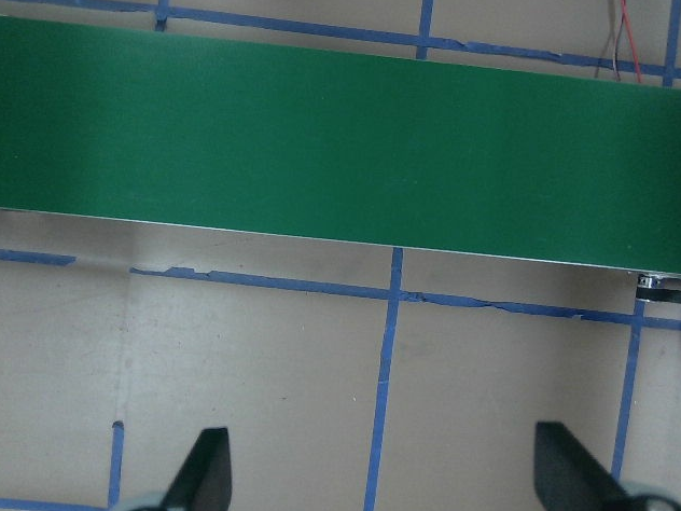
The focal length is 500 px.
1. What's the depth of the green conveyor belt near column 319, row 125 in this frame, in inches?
It's 15.8 inches away.
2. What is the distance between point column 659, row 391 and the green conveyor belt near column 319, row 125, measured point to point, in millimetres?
About 414 millimetres, straight-line.
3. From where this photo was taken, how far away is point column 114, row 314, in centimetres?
It's 47.4 centimetres away.
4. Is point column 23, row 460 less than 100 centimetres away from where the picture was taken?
Yes.
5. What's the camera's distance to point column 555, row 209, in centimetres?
Roughly 40.4 centimetres.
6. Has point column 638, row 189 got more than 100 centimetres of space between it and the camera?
No.
